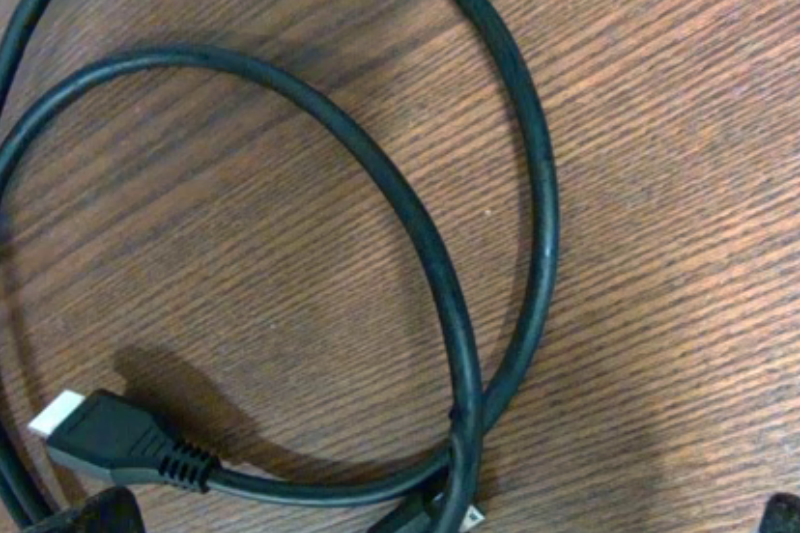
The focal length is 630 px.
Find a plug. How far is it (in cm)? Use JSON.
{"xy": [111, 443], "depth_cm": 16.2}
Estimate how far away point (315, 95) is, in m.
0.148
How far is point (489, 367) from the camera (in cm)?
14.0
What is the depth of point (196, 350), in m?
0.170
